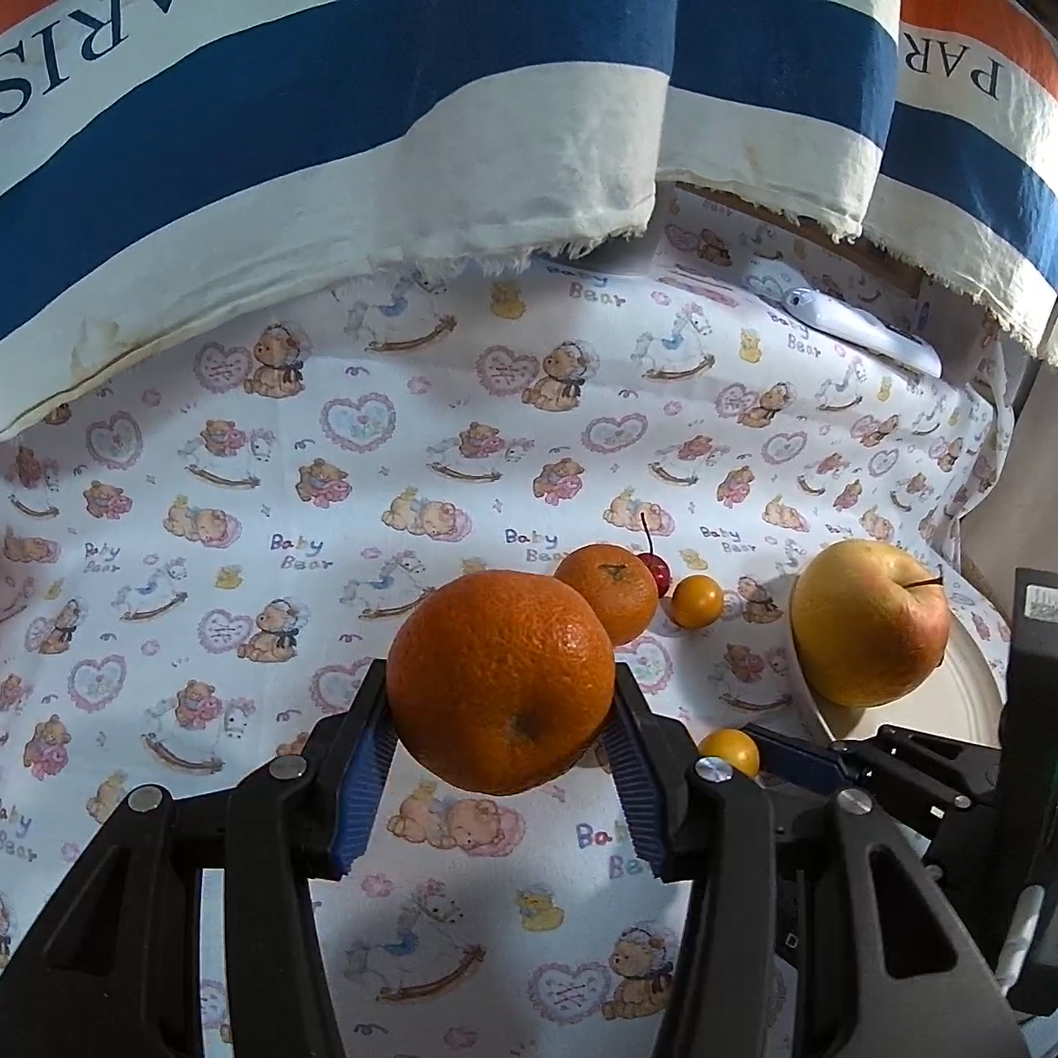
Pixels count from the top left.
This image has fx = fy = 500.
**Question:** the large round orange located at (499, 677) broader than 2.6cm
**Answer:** Yes

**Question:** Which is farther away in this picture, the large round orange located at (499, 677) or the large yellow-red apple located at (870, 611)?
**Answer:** The large yellow-red apple

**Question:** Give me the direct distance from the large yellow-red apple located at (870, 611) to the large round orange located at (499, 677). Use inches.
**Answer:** 7.1in

